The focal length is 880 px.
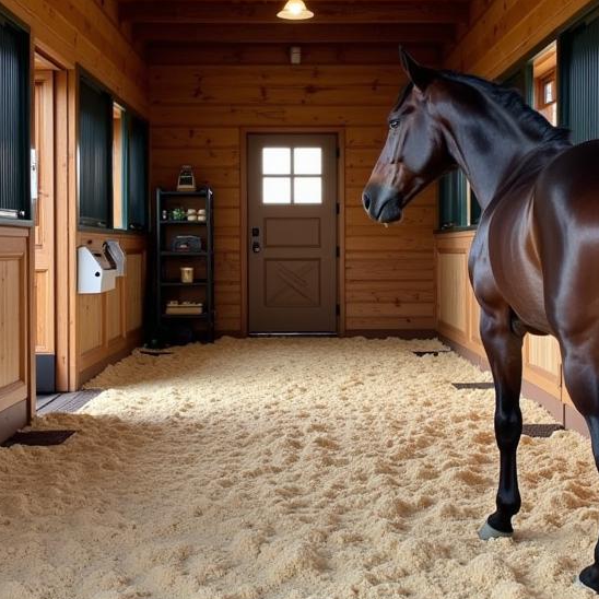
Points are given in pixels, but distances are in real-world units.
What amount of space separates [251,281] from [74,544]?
6.52m

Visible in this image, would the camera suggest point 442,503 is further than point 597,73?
No

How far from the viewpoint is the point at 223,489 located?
3.19 meters

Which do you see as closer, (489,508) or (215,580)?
(215,580)

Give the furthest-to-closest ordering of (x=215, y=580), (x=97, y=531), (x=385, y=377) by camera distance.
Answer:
(x=385, y=377) > (x=97, y=531) > (x=215, y=580)

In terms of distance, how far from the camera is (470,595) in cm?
217

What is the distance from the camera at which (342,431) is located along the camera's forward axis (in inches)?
165

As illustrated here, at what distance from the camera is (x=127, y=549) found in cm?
256

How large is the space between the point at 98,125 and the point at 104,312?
4.72ft

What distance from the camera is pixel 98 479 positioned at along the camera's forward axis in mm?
3382

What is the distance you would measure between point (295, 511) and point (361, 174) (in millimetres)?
6255

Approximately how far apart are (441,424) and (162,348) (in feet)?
13.3

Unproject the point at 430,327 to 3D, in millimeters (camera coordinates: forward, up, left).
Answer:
(8949, -284, -1327)

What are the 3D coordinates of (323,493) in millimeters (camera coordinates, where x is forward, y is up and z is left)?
(3109, -685, -83)

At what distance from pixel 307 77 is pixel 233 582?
7.15 m

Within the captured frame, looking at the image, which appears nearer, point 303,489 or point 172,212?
point 303,489

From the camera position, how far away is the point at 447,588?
2.22 meters

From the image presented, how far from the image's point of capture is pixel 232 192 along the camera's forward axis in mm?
8874

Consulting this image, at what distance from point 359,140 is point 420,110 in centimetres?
590

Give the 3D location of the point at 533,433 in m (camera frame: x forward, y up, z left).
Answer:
(4.26, -0.65, -1.13)

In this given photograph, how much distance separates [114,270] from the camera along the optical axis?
6.29 metres

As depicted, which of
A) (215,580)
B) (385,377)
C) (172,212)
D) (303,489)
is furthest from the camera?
(172,212)

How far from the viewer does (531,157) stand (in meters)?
2.73
